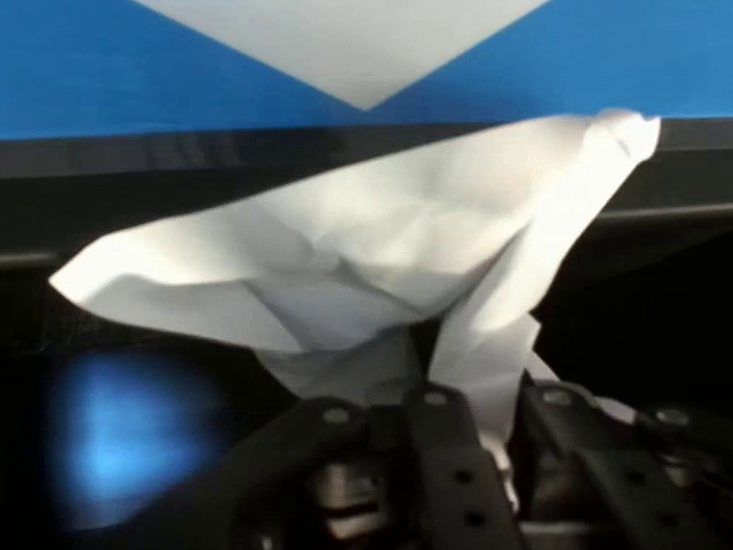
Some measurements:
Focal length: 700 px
Q1. the camera and point (705,79) more than 30 cm apart?
A1. no

Q2. How far is point (172,31) from where the picture was taken? Roughly is fine.
A2. roughly 14 cm

Q3. Find the depth of point (399,407). Roughly is fine.
A3. roughly 13 cm

